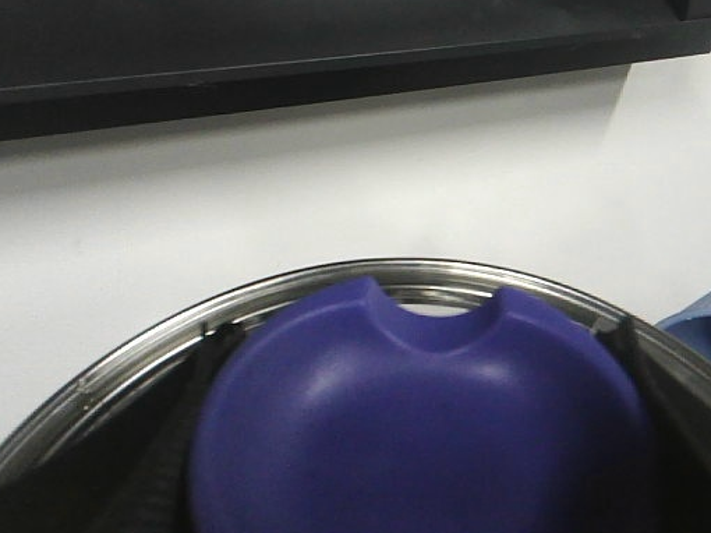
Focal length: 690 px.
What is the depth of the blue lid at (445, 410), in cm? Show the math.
True span ~ 5.5 cm
Edges: (202, 410), (644, 410)
Apparent span = 644 - 202 = 442 px
Distance from the camera = focal length * true span / apparent span = 690 * 5.5 / 442 = 8.6 cm
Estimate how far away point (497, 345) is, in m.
0.10
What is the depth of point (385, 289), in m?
0.18
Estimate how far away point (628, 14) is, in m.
0.39
